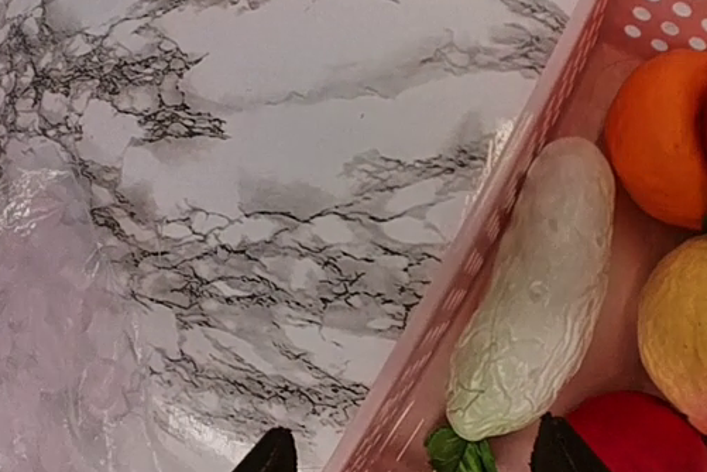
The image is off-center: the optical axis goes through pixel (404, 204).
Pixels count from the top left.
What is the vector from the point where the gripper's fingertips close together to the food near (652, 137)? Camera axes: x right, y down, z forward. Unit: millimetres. (89, -76, 67)
